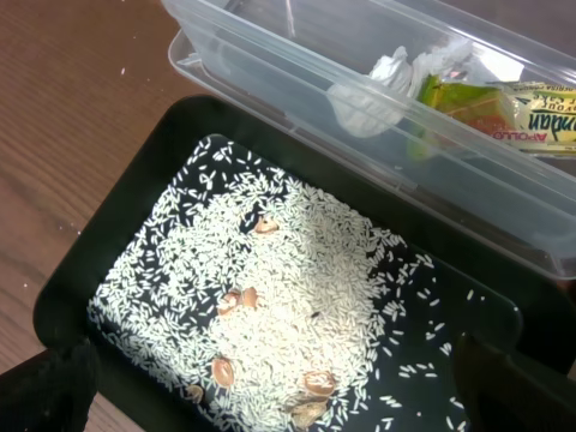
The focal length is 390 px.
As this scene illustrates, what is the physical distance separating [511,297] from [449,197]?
0.232 ft

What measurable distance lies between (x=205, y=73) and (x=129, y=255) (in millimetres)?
150

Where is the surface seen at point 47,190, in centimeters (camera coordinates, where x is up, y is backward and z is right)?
(2.0, -29.6, -18.9)

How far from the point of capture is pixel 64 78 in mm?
319

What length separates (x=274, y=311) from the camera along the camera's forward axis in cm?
25.5

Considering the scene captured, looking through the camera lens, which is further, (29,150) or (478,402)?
(29,150)

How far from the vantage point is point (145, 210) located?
0.903ft

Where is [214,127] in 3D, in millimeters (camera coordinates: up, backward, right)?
(64, -282, -54)

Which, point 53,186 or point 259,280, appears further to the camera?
point 53,186

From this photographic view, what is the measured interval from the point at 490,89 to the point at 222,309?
22.4 cm

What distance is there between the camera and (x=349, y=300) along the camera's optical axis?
0.252 m

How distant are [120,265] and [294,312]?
128 mm

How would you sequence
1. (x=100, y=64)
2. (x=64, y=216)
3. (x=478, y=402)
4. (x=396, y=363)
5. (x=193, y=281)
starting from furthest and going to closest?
1. (x=100, y=64)
2. (x=64, y=216)
3. (x=193, y=281)
4. (x=396, y=363)
5. (x=478, y=402)

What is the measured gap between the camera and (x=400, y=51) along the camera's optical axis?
24.2cm

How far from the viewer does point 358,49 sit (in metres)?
0.296

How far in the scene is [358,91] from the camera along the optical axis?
18.5 cm

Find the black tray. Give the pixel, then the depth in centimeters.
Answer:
(78, 276), 25.1 centimeters

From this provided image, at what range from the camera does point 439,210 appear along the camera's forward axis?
0.255 metres
